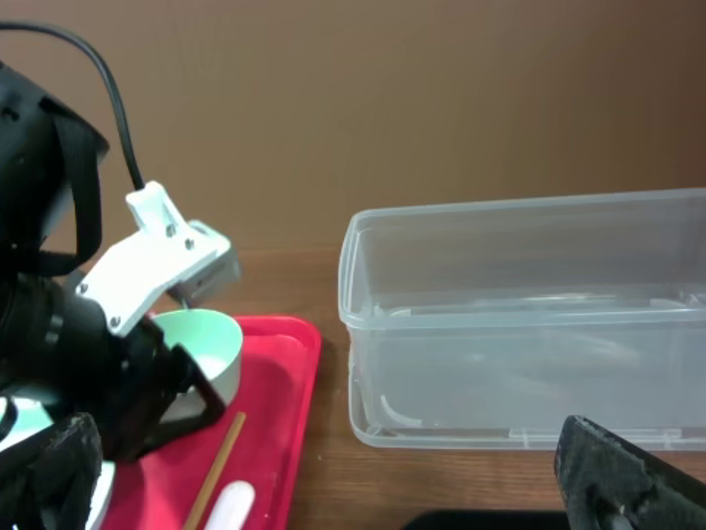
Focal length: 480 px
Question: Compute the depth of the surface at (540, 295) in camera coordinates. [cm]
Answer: 46.1cm

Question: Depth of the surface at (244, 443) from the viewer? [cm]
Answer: 33.2cm

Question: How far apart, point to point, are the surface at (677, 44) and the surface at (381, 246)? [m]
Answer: 0.369m

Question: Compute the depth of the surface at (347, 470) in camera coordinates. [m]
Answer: 0.310m

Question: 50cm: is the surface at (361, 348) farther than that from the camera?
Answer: No

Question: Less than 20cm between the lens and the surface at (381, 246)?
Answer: No

